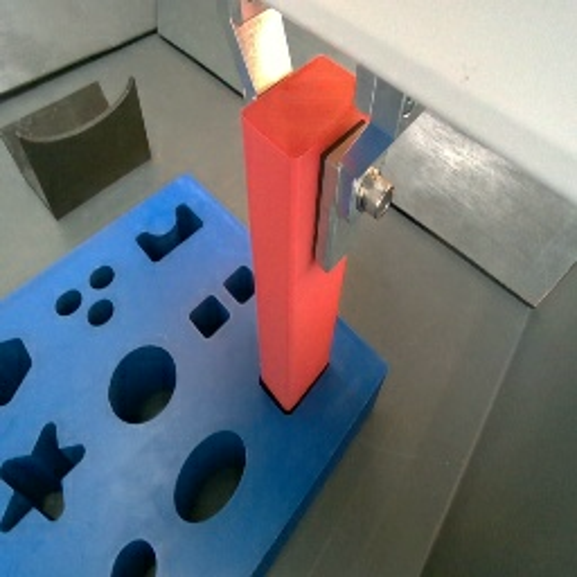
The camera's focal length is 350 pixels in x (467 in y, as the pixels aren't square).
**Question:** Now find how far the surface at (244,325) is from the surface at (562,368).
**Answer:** That's roughly 8.5 inches.

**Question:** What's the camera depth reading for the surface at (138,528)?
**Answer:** I'd estimate 7.4 inches.

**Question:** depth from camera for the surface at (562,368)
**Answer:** The camera is 9.2 inches from the surface at (562,368).

